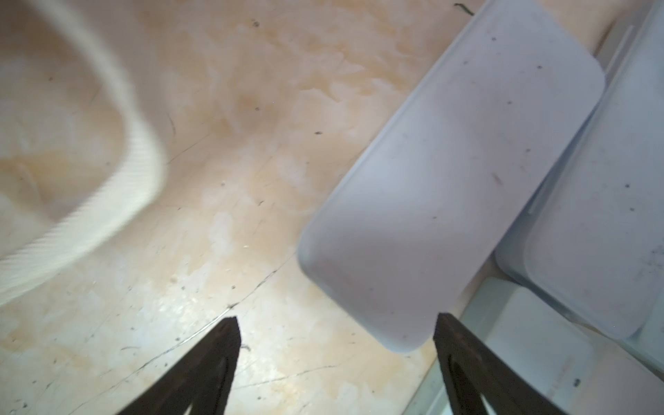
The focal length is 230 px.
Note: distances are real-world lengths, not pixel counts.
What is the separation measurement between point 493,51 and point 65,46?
24.9 centimetres

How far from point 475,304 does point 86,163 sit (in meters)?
0.251

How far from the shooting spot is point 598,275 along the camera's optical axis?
0.439 feet

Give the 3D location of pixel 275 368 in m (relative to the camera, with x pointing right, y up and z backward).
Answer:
(-0.036, -0.095, -0.143)

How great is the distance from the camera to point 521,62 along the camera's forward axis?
133 millimetres

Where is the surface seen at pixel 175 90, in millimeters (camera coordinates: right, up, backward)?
(-97, 65, -142)

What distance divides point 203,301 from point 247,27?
161 mm

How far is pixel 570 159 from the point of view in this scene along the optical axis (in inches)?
5.44

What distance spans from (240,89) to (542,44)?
182mm

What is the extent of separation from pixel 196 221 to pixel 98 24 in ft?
0.408

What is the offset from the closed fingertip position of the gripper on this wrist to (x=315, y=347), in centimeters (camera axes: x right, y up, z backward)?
(-1.2, -3.3, -5.1)

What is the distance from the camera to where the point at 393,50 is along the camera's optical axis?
0.156 meters

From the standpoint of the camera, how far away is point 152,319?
5.44 inches

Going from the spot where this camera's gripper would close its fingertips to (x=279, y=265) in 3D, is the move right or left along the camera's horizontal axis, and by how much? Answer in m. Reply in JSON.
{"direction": "left", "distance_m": 0.035}

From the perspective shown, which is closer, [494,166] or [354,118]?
[494,166]

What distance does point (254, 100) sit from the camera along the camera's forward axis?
14.6 cm

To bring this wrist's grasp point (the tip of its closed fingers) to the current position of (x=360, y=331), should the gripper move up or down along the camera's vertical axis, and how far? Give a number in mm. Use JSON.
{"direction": "down", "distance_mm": 25}

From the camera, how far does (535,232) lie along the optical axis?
0.133 metres

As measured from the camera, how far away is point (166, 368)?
0.138 metres

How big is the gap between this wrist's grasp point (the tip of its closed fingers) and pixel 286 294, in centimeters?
5.9

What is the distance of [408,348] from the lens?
0.131m

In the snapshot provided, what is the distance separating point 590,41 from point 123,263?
34.4 centimetres

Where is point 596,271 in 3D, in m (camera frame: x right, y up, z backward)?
(0.151, -0.037, -0.134)
